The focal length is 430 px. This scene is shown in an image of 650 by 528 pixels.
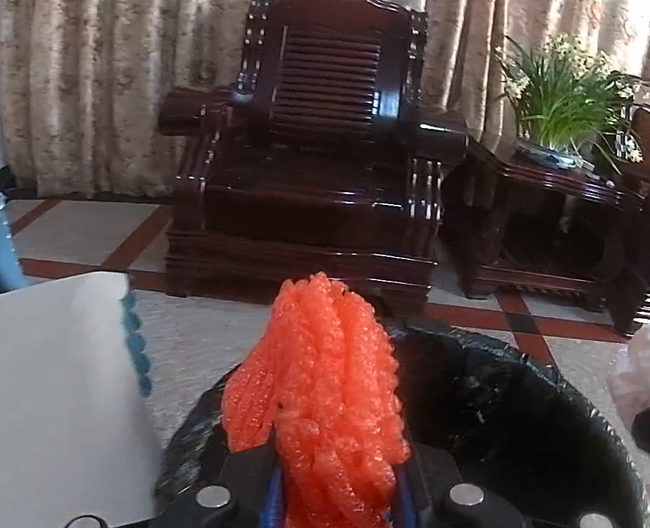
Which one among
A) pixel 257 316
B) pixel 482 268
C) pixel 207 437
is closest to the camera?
pixel 207 437

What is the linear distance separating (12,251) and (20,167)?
1.520m

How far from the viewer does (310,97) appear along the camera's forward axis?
5.177 ft

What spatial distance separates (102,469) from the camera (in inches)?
9.70

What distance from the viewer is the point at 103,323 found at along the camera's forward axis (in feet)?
1.290

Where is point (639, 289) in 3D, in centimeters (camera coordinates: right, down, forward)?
(114.3, 6.7, 126.8)

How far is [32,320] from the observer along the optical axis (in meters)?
0.375

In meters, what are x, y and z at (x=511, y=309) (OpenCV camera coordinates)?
(0.647, 0.149, 1.396)

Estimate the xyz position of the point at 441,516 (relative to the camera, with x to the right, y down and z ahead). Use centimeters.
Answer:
(2.2, 4.7, 6.9)

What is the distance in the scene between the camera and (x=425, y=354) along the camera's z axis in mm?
363

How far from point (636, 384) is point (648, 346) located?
15mm

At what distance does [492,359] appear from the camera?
1.145 ft

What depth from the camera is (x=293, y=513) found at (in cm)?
8.9

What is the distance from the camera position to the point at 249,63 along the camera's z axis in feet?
4.988

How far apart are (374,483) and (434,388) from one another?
299mm

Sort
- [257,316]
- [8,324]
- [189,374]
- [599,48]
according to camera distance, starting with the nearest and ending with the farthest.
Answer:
[8,324], [189,374], [257,316], [599,48]

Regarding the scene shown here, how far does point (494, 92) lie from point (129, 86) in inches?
63.71

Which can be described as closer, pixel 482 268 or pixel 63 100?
pixel 482 268

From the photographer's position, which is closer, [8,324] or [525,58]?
[8,324]

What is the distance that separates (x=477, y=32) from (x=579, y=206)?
36.36 inches

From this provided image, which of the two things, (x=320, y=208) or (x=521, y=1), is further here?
(x=521, y=1)

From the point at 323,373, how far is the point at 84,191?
7.459ft

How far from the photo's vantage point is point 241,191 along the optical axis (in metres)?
1.143
